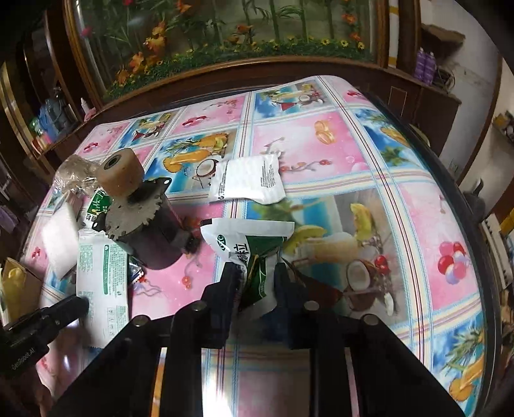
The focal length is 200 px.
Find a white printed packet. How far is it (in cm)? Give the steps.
Location: (249, 177)
Edges: (210, 186), (280, 177)
Apparent size = √((280 - 210)² + (186 - 177)²) = 71 px
Physical size ≈ 7.3 cm
Depth = focal length × physical size / apparent size = 200 × 7.3 / 71 = 20.6 cm
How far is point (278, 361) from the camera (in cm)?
10.5
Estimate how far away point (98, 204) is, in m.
0.179
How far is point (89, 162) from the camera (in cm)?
24.6
